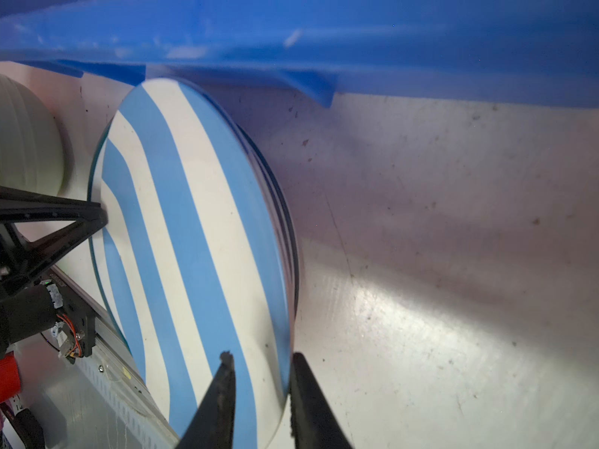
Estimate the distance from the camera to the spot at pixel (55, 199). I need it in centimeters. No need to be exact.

about 16 cm

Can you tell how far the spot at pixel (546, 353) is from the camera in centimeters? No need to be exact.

about 12 cm

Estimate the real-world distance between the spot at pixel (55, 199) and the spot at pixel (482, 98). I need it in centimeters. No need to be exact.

about 26 cm

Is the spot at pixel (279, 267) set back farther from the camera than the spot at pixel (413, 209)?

no

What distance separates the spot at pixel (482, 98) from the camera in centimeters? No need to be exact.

about 11 cm

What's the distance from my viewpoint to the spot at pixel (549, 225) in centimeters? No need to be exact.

about 11 cm

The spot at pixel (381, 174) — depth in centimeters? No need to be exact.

about 13 cm

